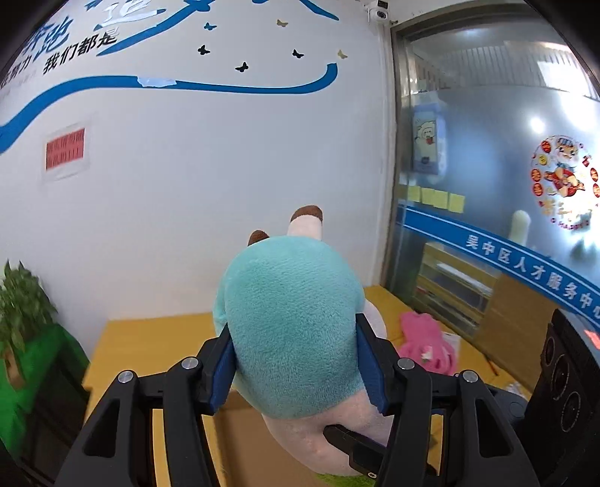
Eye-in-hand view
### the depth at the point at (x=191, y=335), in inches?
29.8 in

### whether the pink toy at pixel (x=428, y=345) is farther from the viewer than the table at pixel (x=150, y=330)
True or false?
false

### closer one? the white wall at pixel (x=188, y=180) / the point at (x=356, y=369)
the point at (x=356, y=369)

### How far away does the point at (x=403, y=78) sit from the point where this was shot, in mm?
784 mm

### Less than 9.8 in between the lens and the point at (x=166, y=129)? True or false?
false

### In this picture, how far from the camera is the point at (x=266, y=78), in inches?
25.7 in

